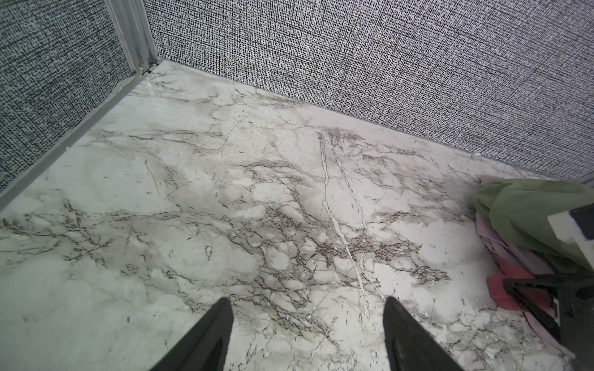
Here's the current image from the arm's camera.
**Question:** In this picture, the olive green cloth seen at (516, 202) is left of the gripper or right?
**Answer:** Right, that's it.

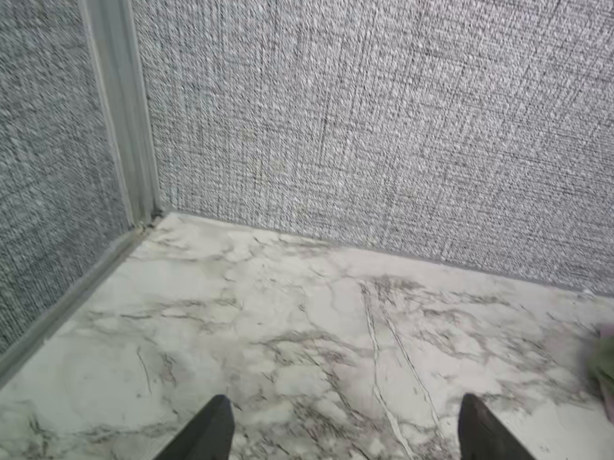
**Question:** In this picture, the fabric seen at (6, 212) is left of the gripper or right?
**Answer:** Left, that's it.

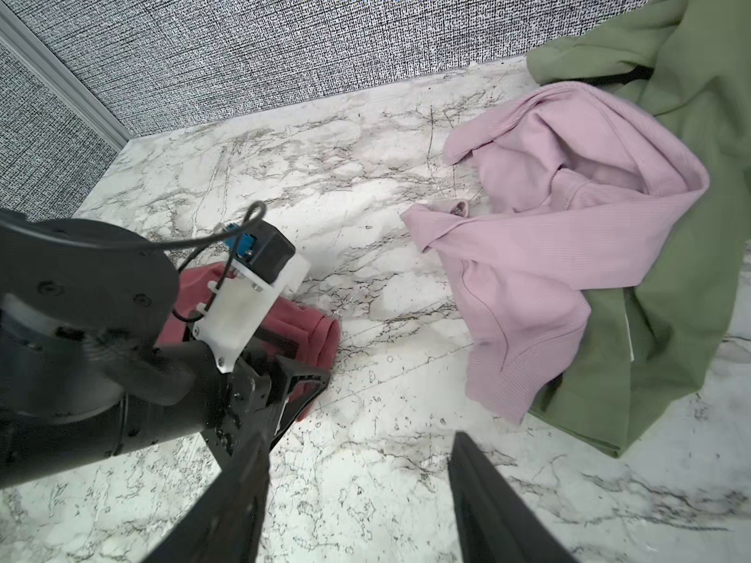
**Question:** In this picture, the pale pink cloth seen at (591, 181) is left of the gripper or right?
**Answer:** Right, that's it.

